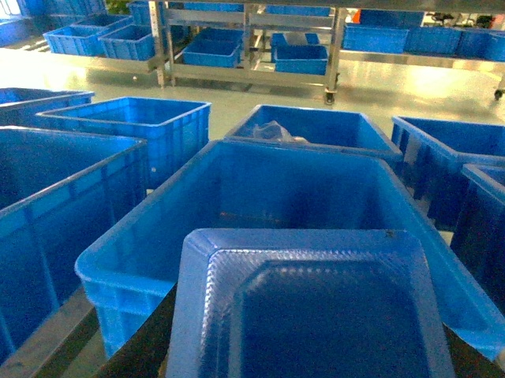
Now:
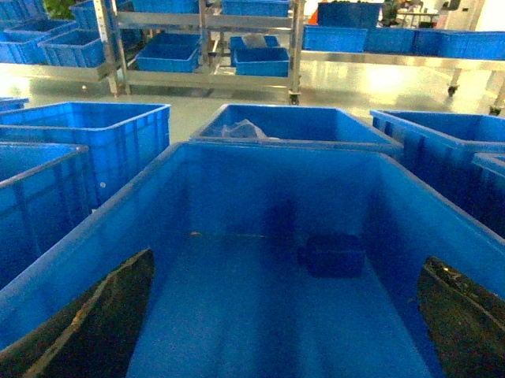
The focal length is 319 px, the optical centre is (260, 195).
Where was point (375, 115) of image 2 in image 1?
[395, 122]
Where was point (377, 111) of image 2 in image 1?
[398, 118]
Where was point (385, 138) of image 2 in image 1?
[389, 145]
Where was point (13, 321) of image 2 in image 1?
[120, 244]
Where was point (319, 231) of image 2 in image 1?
[325, 221]
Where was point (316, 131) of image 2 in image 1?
[339, 133]
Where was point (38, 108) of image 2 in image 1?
[103, 102]
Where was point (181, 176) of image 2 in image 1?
[216, 168]
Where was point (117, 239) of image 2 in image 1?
[170, 209]
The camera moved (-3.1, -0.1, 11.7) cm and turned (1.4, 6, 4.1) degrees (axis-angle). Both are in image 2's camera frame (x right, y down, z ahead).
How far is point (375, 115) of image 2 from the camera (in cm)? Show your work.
In image 1: (395, 122)
Lens distortion: small
With the camera's turn undone = (395, 122) rotated by (-1.4, -6, -4.1) degrees = (352, 125)
Parallax in x = 352 - 375 = -23 px
Pixels from centre = 352 - 260 = 92 px
Depth = (focal length · move right - pixels from centre · move ahead) / parallax = (319 · (-3.1) - 92 · 11.7) / (-23) = (-988.9 - 1076.4) / (-23) = -2065.3 / (-23) = 89.8 cm
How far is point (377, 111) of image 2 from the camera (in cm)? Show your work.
In image 1: (398, 118)
Lens distortion: small
With the camera's turn undone = (398, 118) rotated by (-1.4, -6, -4.1) degrees = (354, 121)
Parallax in x = 354 - 377 = -23 px
Pixels from centre = 354 - 260 = 94 px
Depth = (focal length · move right - pixels from centre · move ahead) / parallax = (319 · (-3.1) - 94 · 11.7) / (-23) = (-988.9 - 1099.8) / (-23) = -2088.7 / (-23) = 90.8 cm
